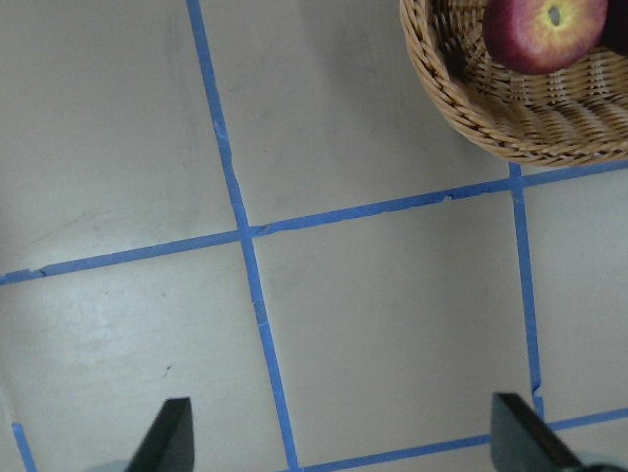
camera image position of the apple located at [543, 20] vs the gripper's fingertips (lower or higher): Higher
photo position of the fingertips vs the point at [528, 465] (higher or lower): Higher
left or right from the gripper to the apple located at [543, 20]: Right
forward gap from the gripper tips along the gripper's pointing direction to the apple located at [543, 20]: 7.2 in
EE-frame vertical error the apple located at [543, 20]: Up by 6.9 in
